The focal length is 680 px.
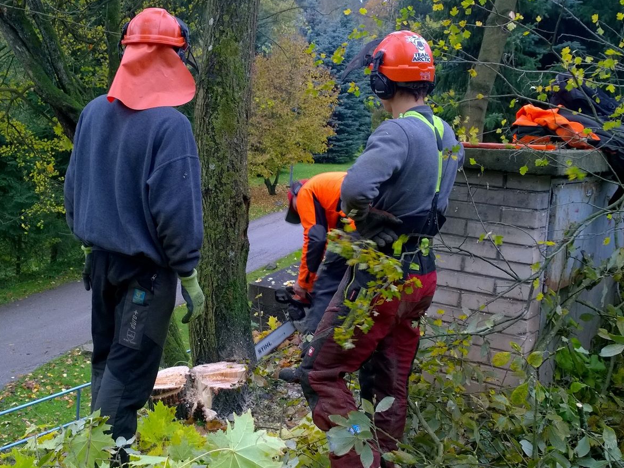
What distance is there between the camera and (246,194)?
4886 millimetres

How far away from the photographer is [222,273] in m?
4.78

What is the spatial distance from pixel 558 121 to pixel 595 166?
1.27 feet

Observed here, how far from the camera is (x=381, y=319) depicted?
9.35 feet

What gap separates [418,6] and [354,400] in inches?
524

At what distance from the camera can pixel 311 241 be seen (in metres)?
3.59

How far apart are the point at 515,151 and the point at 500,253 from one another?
1.76ft

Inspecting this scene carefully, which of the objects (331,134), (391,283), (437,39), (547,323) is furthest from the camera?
(331,134)

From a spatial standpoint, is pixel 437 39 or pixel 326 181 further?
pixel 437 39

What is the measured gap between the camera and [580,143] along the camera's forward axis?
3822 millimetres

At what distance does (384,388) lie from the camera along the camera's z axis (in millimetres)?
3091

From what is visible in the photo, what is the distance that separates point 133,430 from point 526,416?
176 cm

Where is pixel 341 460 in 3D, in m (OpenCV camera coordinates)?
(0.12, 0.93, 2.79)

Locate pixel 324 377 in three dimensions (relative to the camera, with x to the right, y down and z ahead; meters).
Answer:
(0.06, 0.60, 2.87)

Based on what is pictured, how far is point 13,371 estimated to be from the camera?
11.7 meters

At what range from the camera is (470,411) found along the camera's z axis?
3.22 metres

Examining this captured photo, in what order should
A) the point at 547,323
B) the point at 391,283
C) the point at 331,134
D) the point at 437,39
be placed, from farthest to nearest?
the point at 331,134 → the point at 437,39 → the point at 547,323 → the point at 391,283

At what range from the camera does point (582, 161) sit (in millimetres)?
3582

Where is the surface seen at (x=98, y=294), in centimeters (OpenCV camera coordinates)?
(-95, 27, 317)

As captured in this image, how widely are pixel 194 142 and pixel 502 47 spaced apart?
4.62m

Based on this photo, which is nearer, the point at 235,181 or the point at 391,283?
the point at 391,283

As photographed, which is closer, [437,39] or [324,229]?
[324,229]

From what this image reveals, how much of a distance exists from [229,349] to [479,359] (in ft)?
6.21
